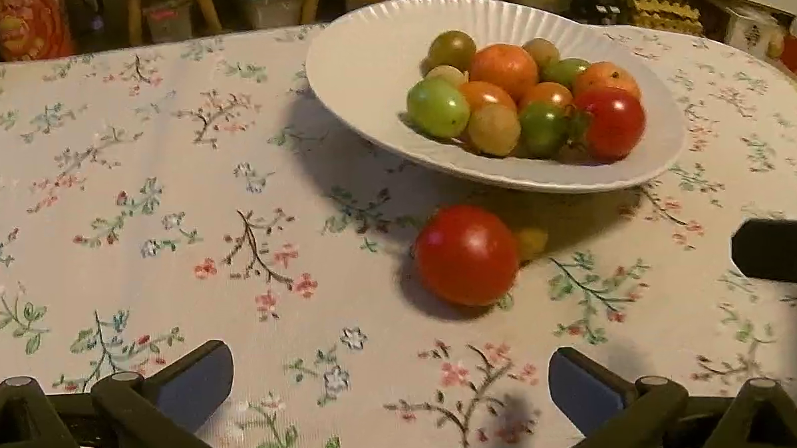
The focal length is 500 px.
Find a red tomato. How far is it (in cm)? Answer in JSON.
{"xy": [463, 251], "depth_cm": 17.5}
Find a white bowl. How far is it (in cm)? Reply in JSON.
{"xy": [363, 66], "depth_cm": 26.8}
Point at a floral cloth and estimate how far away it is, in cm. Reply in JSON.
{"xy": [119, 210], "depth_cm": 22.1}
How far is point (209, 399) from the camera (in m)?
0.123
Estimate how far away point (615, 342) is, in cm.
17.8
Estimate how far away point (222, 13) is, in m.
1.099
